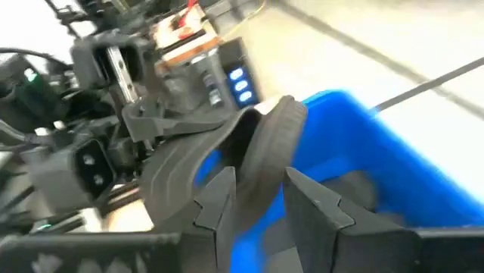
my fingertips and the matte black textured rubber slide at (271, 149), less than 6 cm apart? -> Yes
